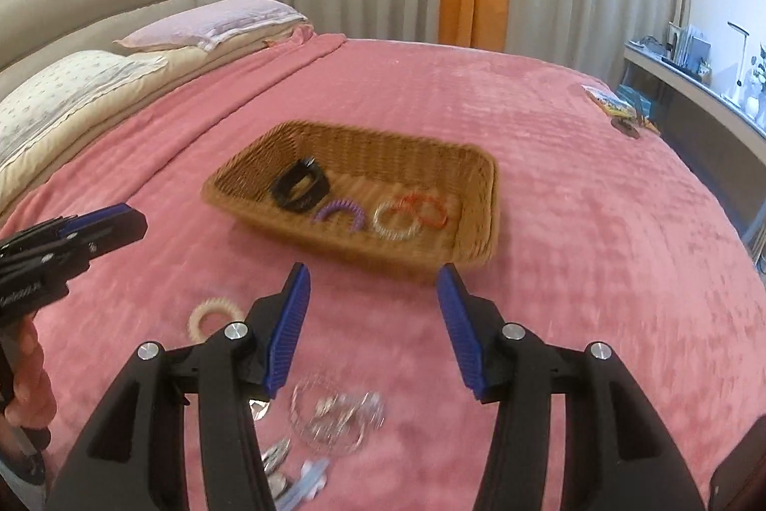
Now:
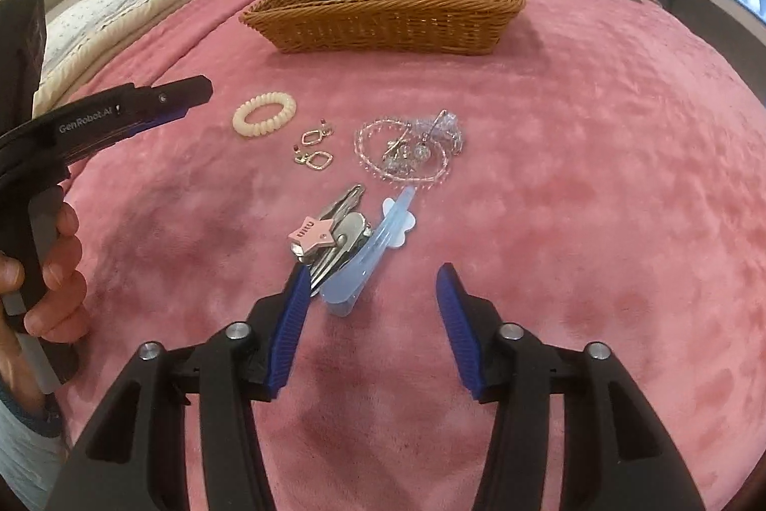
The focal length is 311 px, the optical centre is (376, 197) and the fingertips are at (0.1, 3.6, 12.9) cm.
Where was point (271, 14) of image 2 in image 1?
[227, 208]
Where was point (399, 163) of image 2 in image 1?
[322, 430]
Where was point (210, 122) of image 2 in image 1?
[167, 309]
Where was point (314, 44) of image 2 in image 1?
[273, 232]
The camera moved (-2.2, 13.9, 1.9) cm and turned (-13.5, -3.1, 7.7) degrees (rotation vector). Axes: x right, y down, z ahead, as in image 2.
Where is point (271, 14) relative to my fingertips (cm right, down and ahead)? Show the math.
Same point in image 1: (227, 208)
Lens distortion: too large to triangulate
Depth by eye ≈ 24.9 cm
Right of the camera ≈ -10.0 cm
Down from the camera ≈ -17.5 cm
From the fingertips = (right, down, depth) - fingertips = (-10.0, -17.5, 24.9) - (0.1, 3.6, 12.9) = (-10.1, -21.1, 12.0) cm
Is that point where the fingertips would close? no
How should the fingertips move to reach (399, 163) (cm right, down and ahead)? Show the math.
Same point in image 1: (322, 430)
Lens distortion: too large to triangulate
Depth by eye ≈ 18.2 cm
Right of the camera = (x - centre x) × depth / focal length = (399 - 376) × 18.2 / 311 = 1.3 cm
Down from the camera = (y - centre y) × depth / focal length = (163 - 197) × 18.2 / 311 = -2.0 cm
From the fingertips = (right, down, depth) - fingertips = (1.3, -2.0, 18.2) - (0.1, 3.6, 12.9) = (1.2, -5.6, 5.3) cm
Is that point where the fingertips would close? no
